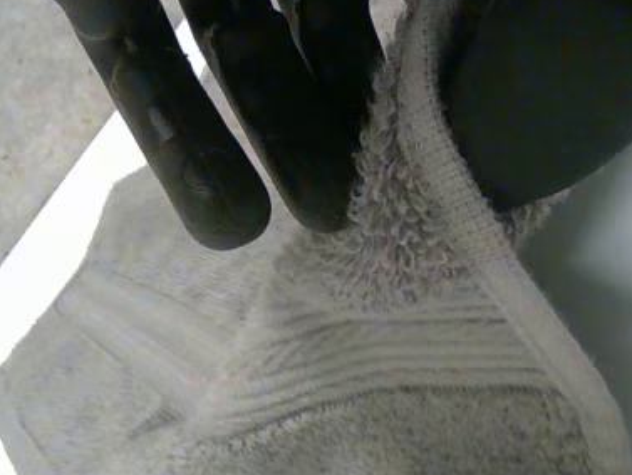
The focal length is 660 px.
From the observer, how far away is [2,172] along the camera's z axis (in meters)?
0.628

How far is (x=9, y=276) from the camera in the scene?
60.5 centimetres

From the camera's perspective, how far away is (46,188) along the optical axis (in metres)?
0.646

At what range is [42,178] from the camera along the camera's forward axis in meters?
0.644

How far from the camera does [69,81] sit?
0.647m

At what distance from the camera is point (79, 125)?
0.655 m
